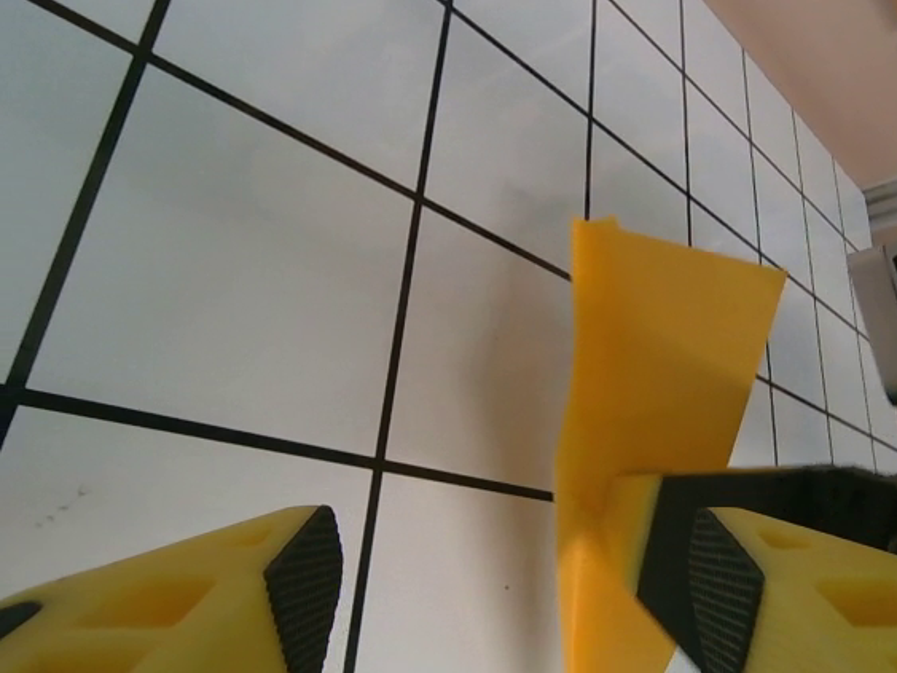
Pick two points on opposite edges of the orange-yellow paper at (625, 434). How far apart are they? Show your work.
Real size ~ 14.0 cm
Edges: (564, 642), (681, 246)
Size in pixels = sqrt((681 - 564)**2 + (642 - 246)**2) = 413 px
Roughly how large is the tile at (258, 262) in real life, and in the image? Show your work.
Real size ~ 9.4 cm
Edges: (88, 228), (397, 291)
Size in pixels = sqrt((397 - 88)**2 + (291 - 228)**2) = 315 px
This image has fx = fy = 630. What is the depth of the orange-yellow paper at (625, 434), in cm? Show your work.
Depth = focal length * real size / size in pixels = 630 * 14.0 / 413 = 21.4 cm
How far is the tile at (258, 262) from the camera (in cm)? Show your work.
Depth = focal length * real size / size in pixels = 630 * 9.4 / 315 = 18.8 cm
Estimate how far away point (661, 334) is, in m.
0.200
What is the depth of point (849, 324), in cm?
58.4
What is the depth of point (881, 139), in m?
0.675
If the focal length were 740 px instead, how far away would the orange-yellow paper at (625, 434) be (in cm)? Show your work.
Depth = focal length * real size / size in pixels = 740 * 14.0 / 413 = 25.1 cm
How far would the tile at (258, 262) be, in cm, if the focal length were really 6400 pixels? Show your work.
Depth = focal length * real size / size in pixels = 6400 * 9.4 / 315 = 191.0 cm
